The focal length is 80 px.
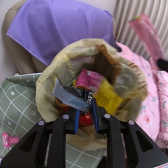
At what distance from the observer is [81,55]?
0.19 m

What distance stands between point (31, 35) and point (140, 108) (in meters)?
0.30

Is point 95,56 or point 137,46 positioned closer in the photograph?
point 95,56

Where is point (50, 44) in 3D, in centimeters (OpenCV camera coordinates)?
(-9.2, -10.7, 18.1)

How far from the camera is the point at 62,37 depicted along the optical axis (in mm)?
182

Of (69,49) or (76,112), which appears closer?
(76,112)

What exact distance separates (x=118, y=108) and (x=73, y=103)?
12.2cm

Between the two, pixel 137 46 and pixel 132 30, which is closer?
pixel 132 30

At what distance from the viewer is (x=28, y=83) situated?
8.61 inches

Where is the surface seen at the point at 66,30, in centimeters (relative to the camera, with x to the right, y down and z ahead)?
(-5.2, -16.0, 19.3)

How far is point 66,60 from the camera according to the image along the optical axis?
178 mm

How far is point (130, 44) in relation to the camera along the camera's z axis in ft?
4.70

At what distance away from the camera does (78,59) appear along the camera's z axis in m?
0.20

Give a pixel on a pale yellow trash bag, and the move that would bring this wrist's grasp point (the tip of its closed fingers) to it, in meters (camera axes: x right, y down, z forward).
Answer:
(55, 72), offset (-0.061, -0.057, 0.023)

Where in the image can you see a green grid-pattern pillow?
(8, 98)

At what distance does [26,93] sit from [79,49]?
0.21 metres

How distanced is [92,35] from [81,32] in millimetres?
119

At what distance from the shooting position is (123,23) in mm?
1163

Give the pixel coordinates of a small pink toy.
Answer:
(8,140)

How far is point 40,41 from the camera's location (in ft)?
0.55
